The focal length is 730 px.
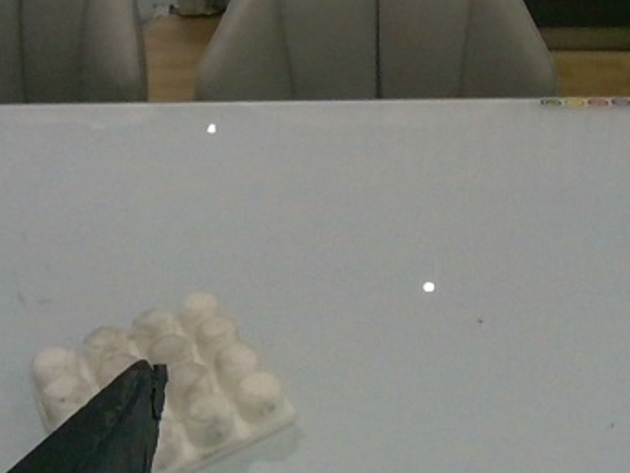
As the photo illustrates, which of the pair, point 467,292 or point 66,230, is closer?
point 467,292

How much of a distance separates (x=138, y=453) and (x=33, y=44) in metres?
1.08

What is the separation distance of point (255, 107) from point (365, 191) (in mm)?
248

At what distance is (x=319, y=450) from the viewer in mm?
436

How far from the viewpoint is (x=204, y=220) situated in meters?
0.67

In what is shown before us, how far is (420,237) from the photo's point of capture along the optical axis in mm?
624

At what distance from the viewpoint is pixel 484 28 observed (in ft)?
3.19

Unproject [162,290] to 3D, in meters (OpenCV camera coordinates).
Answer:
(-0.118, 0.041, 0.580)

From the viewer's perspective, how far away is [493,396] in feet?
1.51

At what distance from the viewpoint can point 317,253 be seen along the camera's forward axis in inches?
24.19

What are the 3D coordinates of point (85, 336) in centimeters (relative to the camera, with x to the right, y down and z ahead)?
(-16.1, 7.0, 53.3)

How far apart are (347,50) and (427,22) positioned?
118 mm

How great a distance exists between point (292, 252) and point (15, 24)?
0.69 meters

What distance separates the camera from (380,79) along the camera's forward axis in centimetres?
101.1

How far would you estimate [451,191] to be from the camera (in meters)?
0.69

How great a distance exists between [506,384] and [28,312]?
350 mm

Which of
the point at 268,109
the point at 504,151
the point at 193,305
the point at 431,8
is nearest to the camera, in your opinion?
the point at 193,305

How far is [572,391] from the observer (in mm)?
459

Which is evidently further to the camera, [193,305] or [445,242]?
[445,242]

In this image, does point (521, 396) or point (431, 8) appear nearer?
point (521, 396)

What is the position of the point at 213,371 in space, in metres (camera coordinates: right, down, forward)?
(-0.065, 0.087, 0.484)

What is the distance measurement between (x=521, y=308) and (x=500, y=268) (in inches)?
2.14

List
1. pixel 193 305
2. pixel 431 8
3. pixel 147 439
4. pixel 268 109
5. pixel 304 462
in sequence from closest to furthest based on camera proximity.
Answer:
pixel 147 439 → pixel 304 462 → pixel 193 305 → pixel 268 109 → pixel 431 8
